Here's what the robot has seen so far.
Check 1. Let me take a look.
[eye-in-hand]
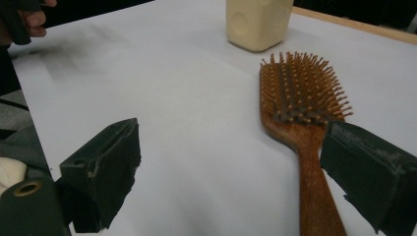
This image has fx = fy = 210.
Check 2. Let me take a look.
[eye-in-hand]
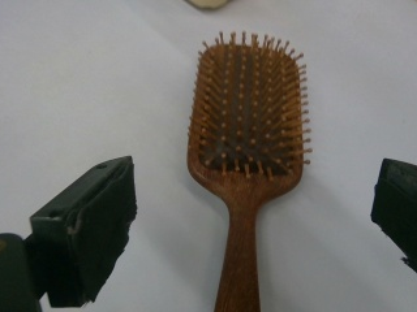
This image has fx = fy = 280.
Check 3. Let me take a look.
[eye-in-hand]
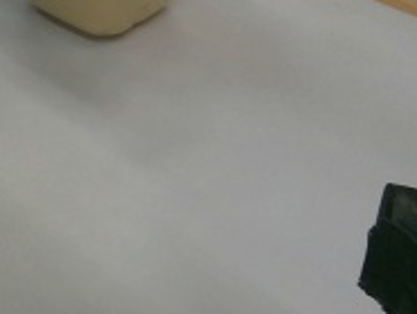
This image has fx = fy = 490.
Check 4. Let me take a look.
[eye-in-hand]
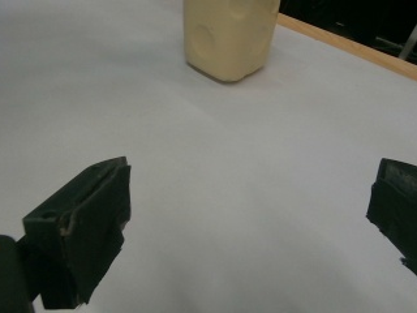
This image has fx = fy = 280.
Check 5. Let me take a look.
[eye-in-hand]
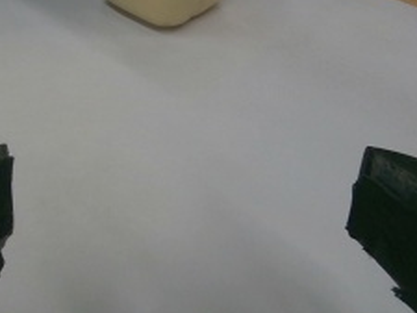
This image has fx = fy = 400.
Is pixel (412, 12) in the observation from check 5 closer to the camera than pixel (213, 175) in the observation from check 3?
No
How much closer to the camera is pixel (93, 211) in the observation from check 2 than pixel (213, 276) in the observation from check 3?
133 mm
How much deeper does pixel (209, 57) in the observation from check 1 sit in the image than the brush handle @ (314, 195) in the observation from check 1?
184 mm
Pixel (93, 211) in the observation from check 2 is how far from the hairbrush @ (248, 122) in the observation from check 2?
138 mm
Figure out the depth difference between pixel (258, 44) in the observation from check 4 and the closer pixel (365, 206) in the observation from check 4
89 mm
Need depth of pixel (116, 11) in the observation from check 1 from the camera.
530 mm
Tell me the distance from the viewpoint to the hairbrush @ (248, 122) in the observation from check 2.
190 mm
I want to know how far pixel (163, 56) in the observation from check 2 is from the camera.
246 mm
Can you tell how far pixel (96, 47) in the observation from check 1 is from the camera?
388 mm
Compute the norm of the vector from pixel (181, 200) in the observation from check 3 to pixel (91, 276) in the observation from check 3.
58 mm
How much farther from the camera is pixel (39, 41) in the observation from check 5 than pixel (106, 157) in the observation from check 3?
37 mm
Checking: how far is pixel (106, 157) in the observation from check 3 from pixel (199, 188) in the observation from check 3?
47 mm
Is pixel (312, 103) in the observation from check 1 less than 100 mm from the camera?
No
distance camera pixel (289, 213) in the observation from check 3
236 mm
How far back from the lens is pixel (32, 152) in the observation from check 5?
208 mm
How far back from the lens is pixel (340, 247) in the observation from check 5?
202 mm
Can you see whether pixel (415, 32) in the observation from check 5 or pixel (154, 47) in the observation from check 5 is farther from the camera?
Pixel (415, 32) in the observation from check 5
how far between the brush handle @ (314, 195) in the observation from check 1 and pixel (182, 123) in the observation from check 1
144 mm
